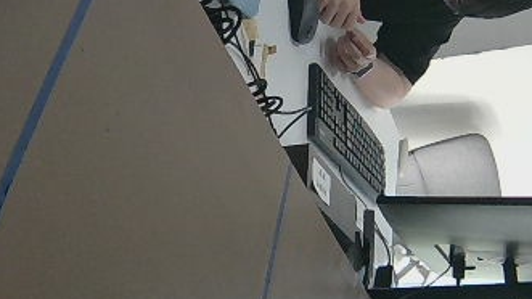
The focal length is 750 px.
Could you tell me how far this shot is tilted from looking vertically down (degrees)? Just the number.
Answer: 67
